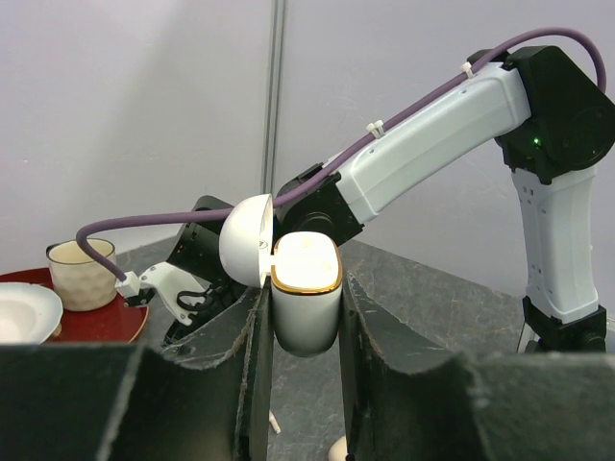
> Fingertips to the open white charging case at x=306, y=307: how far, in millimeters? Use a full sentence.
Measured from the fingertips, the open white charging case at x=306, y=307 is 31 mm away.
